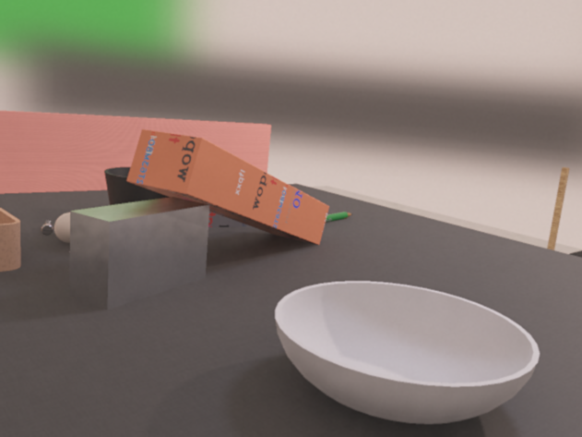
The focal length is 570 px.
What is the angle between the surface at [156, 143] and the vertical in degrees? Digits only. 19
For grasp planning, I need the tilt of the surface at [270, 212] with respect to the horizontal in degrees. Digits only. 90
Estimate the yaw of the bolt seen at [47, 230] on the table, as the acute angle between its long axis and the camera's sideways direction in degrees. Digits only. 69
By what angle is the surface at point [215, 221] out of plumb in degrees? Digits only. 0
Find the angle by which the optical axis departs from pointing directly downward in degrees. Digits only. 78
